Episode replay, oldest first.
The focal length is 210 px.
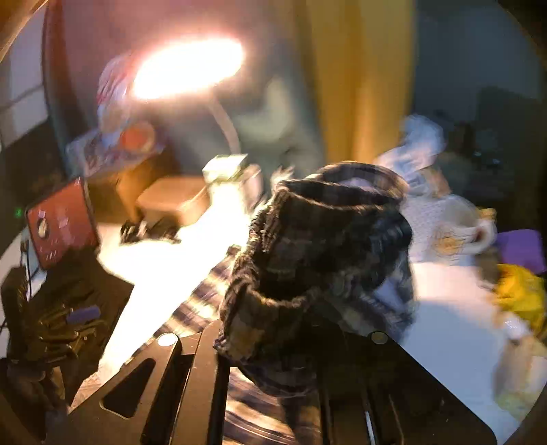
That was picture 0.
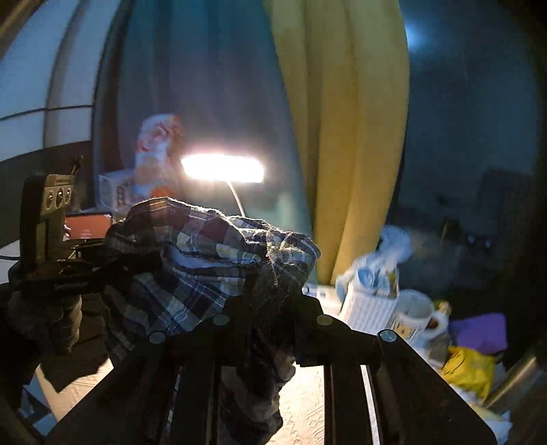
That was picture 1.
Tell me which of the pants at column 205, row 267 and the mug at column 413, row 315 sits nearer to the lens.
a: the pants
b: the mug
a: the pants
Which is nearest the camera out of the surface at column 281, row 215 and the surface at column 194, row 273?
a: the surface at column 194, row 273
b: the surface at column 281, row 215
a: the surface at column 194, row 273
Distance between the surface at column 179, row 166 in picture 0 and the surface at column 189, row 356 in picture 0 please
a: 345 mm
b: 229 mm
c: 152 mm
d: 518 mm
d: 518 mm
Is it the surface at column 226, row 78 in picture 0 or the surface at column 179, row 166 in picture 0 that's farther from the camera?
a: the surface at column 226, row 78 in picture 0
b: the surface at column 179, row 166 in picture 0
b: the surface at column 179, row 166 in picture 0
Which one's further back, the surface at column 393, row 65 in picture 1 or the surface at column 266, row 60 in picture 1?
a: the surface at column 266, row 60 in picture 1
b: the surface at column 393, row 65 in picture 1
a: the surface at column 266, row 60 in picture 1
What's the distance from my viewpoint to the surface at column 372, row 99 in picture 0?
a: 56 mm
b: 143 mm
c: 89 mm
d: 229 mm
d: 229 mm
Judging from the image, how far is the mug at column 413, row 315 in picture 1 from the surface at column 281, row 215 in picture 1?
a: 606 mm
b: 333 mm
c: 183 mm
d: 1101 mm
b: 333 mm
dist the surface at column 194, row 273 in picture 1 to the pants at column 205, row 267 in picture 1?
13 mm
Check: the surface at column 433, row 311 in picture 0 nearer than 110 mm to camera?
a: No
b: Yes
a: No
